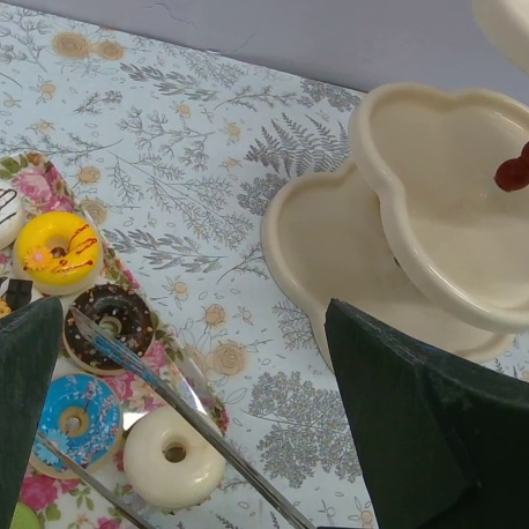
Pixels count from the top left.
### Grasp planning: width of the white donut at column 188, row 479? Roughly is fine. Spell it out.
Seven centimetres

### Of the white donut at column 188, row 479 and the chocolate donut at column 113, row 306, which lies nearer to the camera?
The white donut

